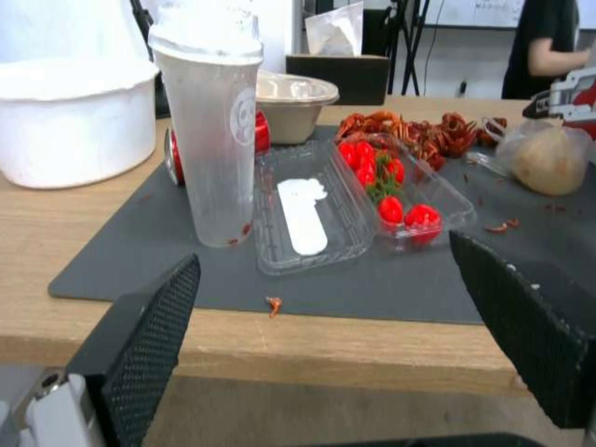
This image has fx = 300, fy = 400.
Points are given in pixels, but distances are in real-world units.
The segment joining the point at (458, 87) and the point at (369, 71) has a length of 2.56 meters.
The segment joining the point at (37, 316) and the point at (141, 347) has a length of 0.22 meters.
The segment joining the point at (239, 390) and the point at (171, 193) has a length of 0.85 meters.
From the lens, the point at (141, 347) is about 0.08 meters away.
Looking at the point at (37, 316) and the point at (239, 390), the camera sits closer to the point at (37, 316).
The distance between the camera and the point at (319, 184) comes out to 0.37 meters.
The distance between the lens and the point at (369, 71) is 0.67 meters.
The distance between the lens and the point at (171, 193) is 0.36 meters.
